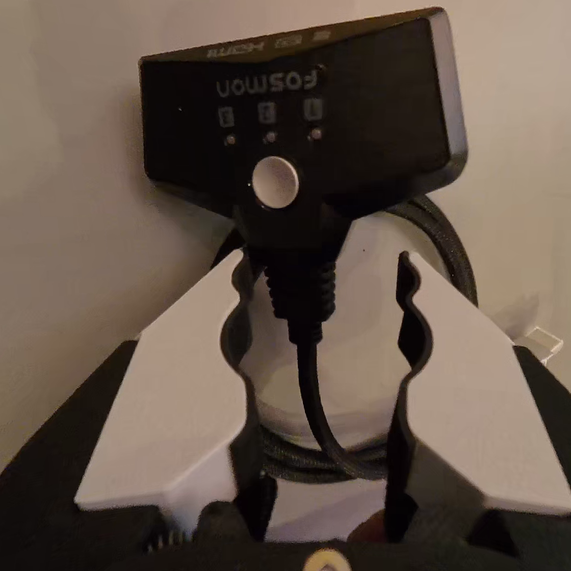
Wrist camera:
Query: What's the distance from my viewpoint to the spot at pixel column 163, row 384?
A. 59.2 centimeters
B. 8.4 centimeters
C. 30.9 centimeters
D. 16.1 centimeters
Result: B.
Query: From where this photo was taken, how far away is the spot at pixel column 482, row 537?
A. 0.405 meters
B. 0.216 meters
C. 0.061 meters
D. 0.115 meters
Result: C.
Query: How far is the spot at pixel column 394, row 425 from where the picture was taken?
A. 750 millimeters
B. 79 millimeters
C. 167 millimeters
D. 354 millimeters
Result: B.
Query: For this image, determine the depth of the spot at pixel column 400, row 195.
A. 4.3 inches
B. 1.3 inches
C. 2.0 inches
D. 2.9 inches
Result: A.
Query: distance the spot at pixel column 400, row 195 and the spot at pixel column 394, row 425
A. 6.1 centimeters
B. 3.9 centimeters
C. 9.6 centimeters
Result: A.
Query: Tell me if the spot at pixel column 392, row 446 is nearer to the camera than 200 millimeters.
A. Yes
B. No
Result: A.
